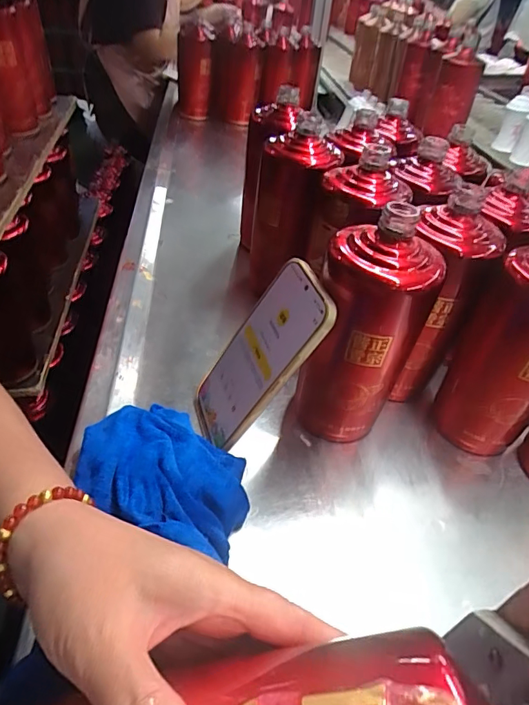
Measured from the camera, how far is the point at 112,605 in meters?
0.176

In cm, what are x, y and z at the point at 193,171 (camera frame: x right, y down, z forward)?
(-15.6, -39.5, 101.5)

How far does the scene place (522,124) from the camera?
83.5 centimetres

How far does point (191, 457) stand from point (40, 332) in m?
0.444

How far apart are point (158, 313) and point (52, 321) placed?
11.44 inches

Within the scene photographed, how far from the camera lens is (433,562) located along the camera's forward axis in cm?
34.8

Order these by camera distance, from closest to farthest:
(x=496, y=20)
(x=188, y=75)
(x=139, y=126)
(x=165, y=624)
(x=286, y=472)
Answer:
(x=165, y=624) < (x=286, y=472) < (x=188, y=75) < (x=139, y=126) < (x=496, y=20)

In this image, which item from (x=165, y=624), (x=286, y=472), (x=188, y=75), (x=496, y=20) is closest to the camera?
(x=165, y=624)

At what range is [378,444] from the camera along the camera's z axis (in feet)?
1.355

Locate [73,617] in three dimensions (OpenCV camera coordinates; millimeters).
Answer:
(-71, 98, 172)

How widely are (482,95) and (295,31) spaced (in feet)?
1.420

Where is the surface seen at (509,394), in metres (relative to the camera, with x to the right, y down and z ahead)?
(0.190, 0.032, 0.361)

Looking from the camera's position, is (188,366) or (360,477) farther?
(188,366)

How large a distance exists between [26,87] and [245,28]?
51.3cm

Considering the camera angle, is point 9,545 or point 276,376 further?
point 276,376

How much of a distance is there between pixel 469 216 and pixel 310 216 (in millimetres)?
153

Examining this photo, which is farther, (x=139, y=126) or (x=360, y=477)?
(x=139, y=126)

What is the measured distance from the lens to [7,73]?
607 millimetres

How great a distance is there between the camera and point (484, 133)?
88.4 centimetres

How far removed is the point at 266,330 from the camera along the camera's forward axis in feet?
1.174

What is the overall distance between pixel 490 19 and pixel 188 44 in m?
1.134

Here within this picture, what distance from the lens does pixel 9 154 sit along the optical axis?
2.090ft

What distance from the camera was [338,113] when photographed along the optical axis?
1069mm
